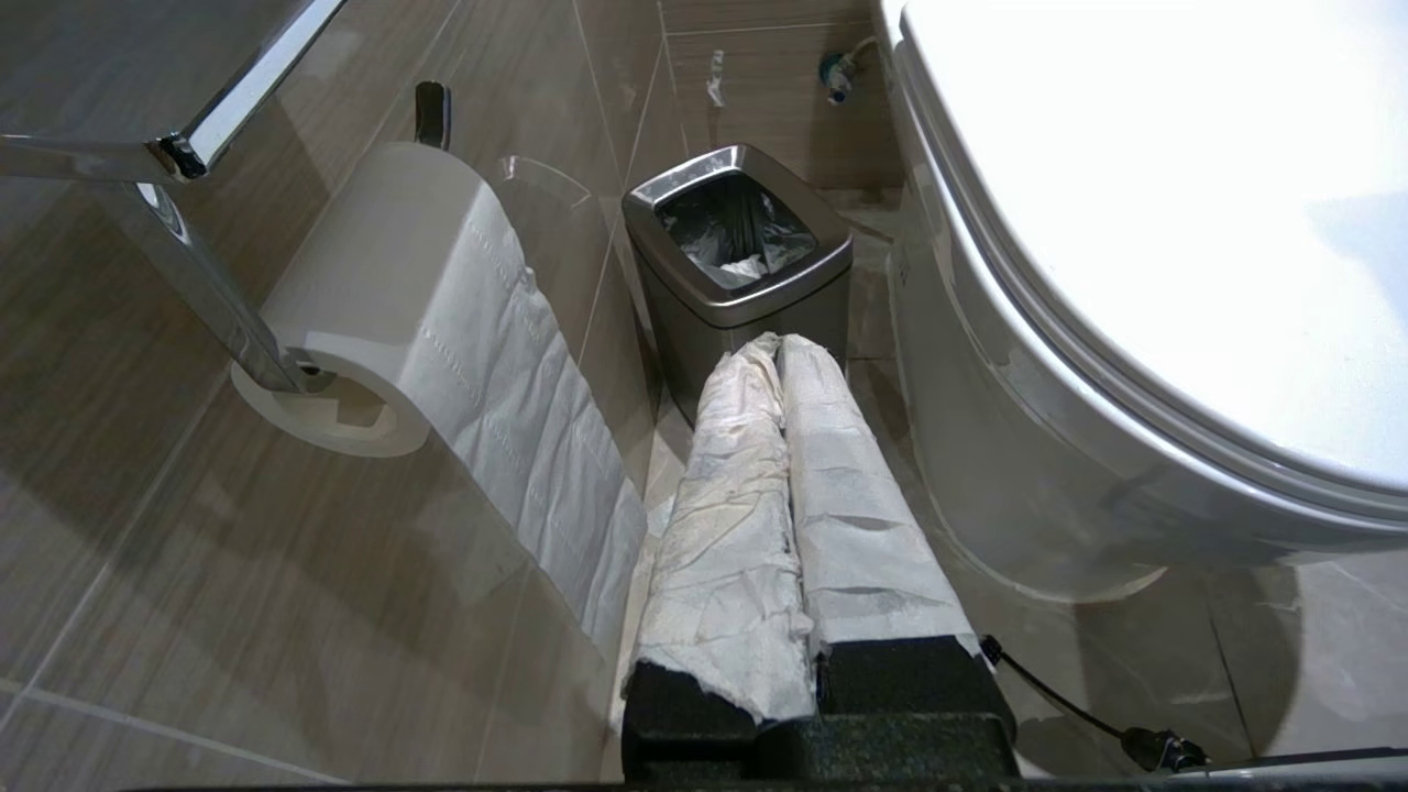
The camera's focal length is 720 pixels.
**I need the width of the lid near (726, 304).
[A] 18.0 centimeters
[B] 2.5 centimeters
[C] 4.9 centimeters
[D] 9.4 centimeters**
A

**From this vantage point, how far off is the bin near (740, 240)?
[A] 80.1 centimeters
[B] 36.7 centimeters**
A

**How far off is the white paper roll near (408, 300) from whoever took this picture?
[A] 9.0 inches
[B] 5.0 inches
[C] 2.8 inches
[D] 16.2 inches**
A

